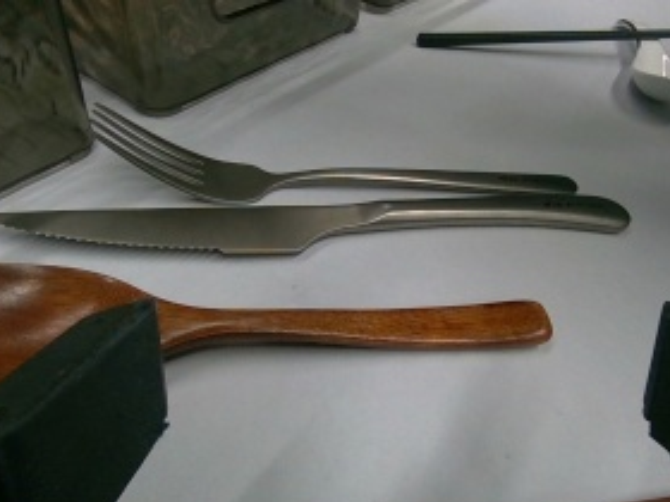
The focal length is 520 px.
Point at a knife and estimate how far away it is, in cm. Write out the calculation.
Pixel: (278, 230)
Edges: (56, 236), (628, 217)
Size in the image = √((628 − 56)² + (236 − 217)²) = 572 px
Physical size ≈ 20.9 cm
Distance from the camera = focal length × physical size / size in the image = 520 × 20.9 / 572 = 19.0 cm
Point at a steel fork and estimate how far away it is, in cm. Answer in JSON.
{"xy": [216, 180], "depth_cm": 18.9}
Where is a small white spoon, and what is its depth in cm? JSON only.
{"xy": [664, 82], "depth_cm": 28.1}
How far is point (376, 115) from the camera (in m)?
0.240
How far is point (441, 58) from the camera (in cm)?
29.3
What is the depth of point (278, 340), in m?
0.151
